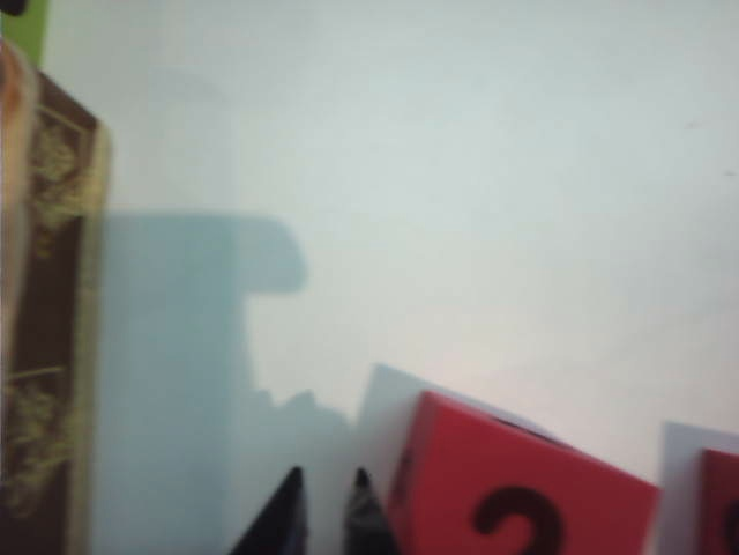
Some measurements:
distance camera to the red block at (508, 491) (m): 0.115
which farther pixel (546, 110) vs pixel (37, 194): pixel (546, 110)
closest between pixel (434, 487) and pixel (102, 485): pixel (434, 487)
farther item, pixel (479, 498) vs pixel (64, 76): pixel (64, 76)
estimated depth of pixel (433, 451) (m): 0.116
